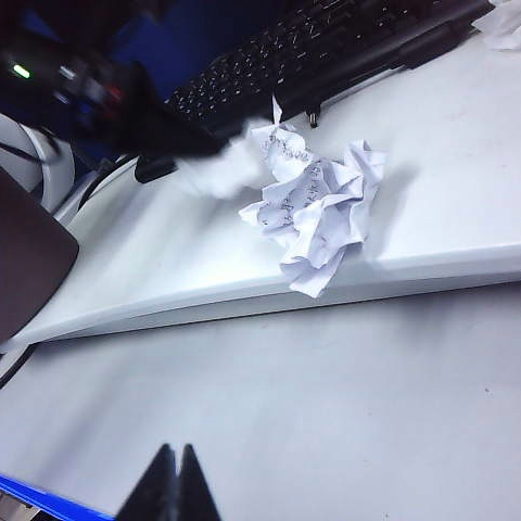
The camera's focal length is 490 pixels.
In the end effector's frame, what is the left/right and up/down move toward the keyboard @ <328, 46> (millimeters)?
Right by 88mm and up by 18mm.

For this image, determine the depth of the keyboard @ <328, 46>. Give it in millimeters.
409mm.

